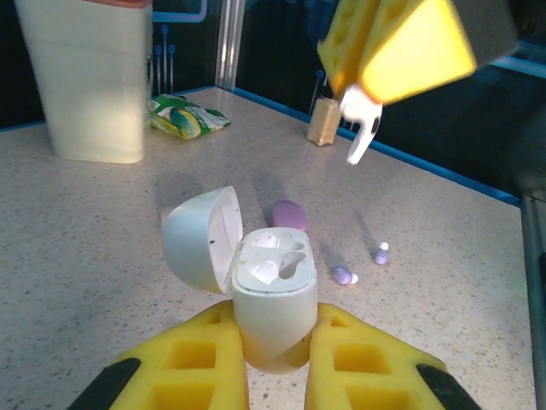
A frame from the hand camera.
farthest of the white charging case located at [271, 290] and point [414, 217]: point [414, 217]
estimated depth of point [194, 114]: 574 millimeters
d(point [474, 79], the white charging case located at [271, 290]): 694 millimeters
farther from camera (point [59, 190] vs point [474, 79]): point [474, 79]
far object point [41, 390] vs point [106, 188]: point [106, 188]
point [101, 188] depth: 413 millimeters
